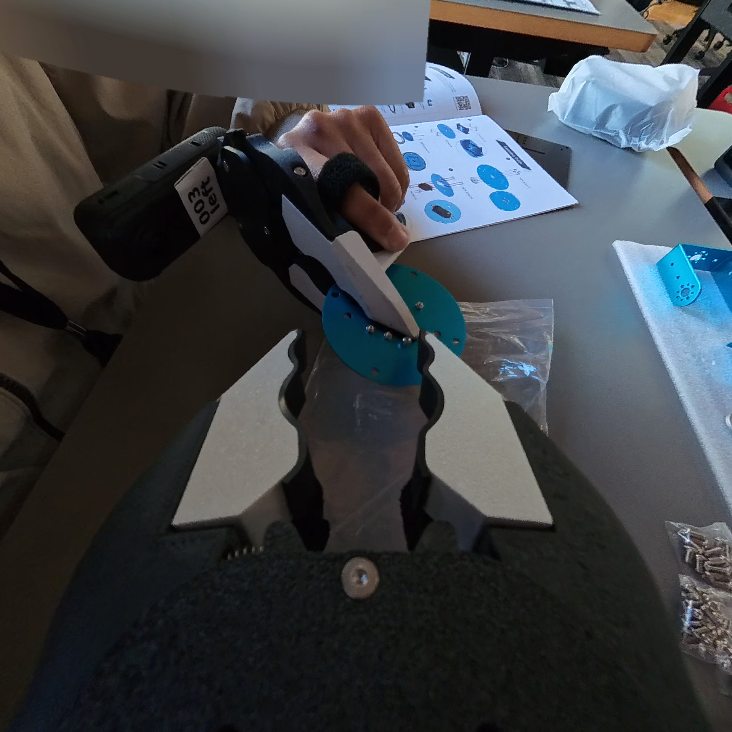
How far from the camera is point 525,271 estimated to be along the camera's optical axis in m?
0.301

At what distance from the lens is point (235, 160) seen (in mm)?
170

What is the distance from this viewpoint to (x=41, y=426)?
0.200 m

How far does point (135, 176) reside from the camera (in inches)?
6.63

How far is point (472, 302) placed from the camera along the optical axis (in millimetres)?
277

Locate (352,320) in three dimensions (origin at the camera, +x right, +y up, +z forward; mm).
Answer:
(-7, 25, 164)

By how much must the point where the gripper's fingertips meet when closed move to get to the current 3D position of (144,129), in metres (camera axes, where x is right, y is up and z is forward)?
(-0.207, 0.206, 0.136)

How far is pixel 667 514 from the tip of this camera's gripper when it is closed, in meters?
0.232

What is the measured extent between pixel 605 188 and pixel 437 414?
1.537ft

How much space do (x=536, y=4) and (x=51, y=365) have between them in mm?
1223

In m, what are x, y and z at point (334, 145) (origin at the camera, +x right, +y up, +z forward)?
(-0.019, 0.133, 0.186)

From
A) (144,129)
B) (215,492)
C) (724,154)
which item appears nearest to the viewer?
(215,492)

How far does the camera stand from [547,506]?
64 mm

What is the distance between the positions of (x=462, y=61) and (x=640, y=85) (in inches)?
29.00

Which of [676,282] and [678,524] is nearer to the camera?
[678,524]

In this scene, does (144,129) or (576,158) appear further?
(576,158)

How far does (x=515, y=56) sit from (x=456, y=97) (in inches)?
23.78

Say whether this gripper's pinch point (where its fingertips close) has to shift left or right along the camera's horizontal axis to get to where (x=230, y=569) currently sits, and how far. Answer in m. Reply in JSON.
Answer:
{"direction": "left", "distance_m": 0.022}

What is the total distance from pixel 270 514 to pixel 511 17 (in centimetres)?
111.3

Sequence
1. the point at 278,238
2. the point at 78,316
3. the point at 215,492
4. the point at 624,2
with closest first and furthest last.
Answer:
the point at 215,492, the point at 278,238, the point at 78,316, the point at 624,2

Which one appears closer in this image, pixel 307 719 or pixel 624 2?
pixel 307 719

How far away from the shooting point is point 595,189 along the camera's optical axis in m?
0.380

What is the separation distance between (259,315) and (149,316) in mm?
85

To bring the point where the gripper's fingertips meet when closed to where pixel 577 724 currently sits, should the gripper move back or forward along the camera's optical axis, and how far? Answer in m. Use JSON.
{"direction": "back", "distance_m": 0.116}

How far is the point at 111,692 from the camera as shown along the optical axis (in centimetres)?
3.9

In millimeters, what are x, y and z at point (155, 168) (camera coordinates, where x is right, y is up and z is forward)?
(-118, 111, 173)

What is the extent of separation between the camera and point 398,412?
0.726 ft
